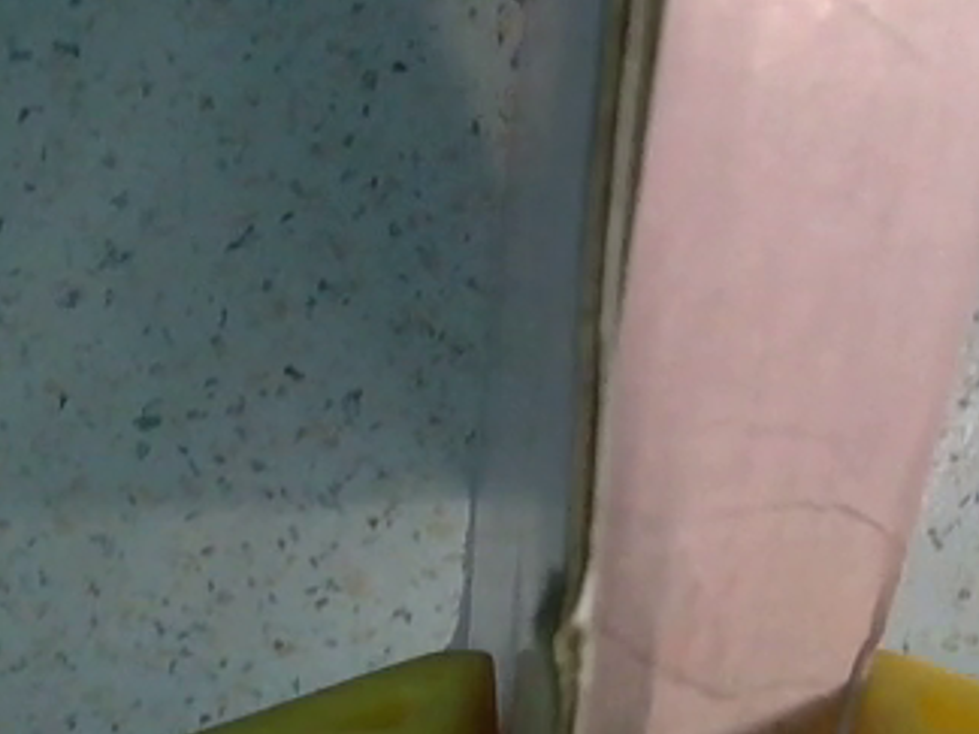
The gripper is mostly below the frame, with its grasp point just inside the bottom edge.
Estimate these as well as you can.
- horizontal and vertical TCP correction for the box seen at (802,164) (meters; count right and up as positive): (0.008, 0.048)
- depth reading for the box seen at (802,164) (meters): 0.067
